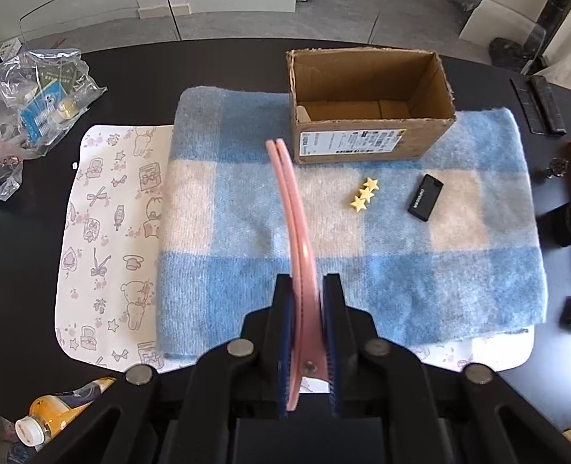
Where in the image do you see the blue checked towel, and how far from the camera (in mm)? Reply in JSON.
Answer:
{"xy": [246, 230], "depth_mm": 440}

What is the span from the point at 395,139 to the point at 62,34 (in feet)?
7.428

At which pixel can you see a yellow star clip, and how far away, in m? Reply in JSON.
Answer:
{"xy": [363, 195], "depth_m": 0.442}

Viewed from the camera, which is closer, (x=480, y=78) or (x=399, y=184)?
(x=399, y=184)

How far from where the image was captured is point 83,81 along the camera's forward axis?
48.4 cm

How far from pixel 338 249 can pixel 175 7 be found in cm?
174.7

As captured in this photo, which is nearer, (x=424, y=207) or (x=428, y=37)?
(x=424, y=207)

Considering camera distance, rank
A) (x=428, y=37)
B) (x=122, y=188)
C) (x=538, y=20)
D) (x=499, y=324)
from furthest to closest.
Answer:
(x=428, y=37) → (x=538, y=20) → (x=122, y=188) → (x=499, y=324)

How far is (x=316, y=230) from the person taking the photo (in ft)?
1.447

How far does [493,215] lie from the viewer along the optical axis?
44.3 cm

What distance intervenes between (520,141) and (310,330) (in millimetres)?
576

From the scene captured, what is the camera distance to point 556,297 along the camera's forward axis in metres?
0.440

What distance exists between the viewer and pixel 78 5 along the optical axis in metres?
1.321

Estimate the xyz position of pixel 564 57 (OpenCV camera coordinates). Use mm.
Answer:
(1548, -927, 1130)

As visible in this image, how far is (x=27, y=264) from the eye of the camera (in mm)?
448

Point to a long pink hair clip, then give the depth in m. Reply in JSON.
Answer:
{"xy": [294, 230], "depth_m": 0.121}

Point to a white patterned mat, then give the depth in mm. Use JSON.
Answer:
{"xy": [107, 230], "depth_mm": 464}

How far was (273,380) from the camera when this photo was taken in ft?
0.236

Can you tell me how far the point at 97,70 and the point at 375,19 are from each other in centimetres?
154.0

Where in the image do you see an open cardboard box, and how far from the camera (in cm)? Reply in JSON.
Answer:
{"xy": [369, 106], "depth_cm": 47.4}

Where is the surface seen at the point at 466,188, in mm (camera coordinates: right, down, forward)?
(279, -62, 452)

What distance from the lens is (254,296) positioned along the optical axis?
0.421 meters
